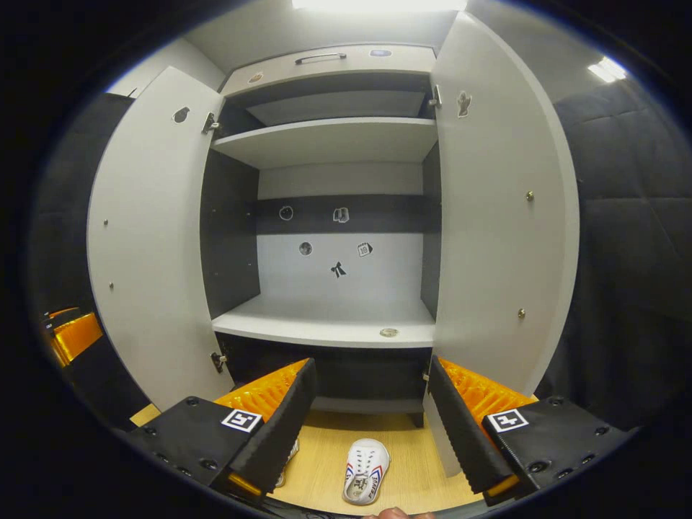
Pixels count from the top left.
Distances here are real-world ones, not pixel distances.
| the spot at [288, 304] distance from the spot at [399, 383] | 363 millimeters |
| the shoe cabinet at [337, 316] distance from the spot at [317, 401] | 235 millimeters |
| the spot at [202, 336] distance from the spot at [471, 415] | 494 millimeters |
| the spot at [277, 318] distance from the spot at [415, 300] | 357 millimeters |
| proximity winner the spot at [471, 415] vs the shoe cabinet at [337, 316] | the spot at [471, 415] |
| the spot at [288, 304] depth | 573 millimeters |
